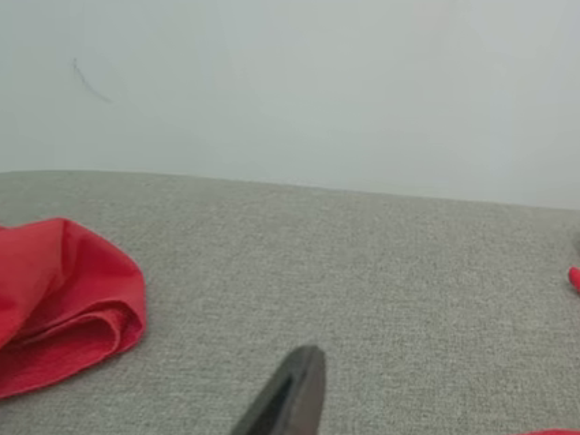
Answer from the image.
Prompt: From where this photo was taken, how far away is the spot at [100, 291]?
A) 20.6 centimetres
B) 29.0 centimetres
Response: B)

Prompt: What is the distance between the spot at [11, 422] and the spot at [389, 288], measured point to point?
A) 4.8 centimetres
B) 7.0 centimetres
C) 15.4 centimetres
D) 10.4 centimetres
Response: C)

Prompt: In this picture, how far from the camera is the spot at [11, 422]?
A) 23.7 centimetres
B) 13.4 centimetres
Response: A)

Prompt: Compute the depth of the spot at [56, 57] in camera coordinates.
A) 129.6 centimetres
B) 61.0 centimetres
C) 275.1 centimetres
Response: B)

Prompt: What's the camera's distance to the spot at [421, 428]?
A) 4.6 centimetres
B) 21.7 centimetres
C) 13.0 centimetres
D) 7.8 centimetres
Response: B)

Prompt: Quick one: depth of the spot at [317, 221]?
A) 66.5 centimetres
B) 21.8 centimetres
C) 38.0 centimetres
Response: C)

